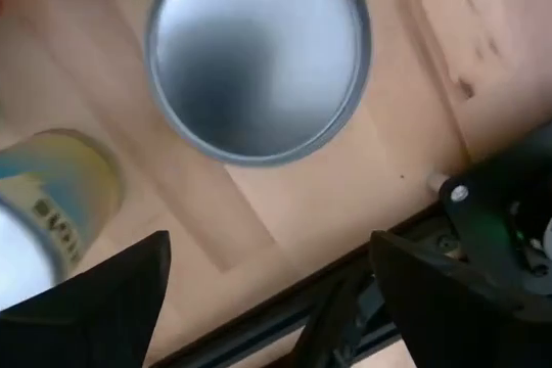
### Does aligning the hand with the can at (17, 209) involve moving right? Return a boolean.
false

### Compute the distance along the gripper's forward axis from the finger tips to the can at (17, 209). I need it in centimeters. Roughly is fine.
1 cm ahead.

